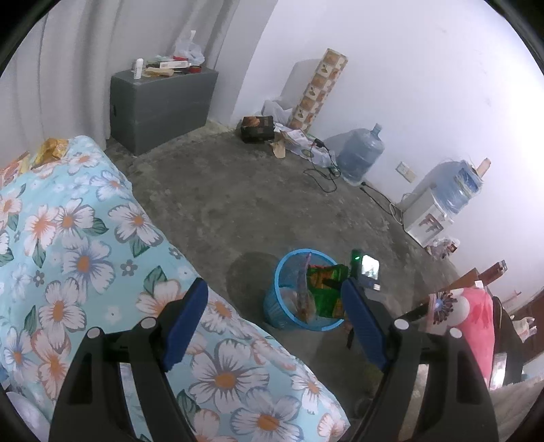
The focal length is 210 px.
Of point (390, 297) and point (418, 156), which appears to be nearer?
point (390, 297)

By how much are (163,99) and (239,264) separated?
86.2 centimetres

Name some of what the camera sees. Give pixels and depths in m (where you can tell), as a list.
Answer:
- grey concrete floor (217,204): 0.892 m
- flowered bed cover (85,238)

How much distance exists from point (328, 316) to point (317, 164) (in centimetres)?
118.1

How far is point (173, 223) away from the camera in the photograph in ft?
2.479

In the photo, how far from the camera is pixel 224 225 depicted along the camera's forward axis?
0.838 meters

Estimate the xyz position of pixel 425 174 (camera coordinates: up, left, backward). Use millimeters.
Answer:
(429, -1209, -1283)

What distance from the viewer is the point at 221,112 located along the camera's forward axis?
122.9cm

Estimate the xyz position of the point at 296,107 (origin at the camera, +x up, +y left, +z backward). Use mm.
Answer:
(907, -185, -1363)

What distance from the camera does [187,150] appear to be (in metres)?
1.035

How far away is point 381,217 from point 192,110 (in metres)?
1.421

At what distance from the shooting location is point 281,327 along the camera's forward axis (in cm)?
61.4

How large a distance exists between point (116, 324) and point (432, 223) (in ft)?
5.725

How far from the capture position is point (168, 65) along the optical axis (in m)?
0.729

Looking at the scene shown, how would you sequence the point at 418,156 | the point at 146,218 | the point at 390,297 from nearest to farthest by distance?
1. the point at 146,218
2. the point at 390,297
3. the point at 418,156

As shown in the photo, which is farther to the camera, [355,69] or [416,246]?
[416,246]

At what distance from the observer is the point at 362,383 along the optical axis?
60.4 centimetres

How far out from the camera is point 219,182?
974 mm
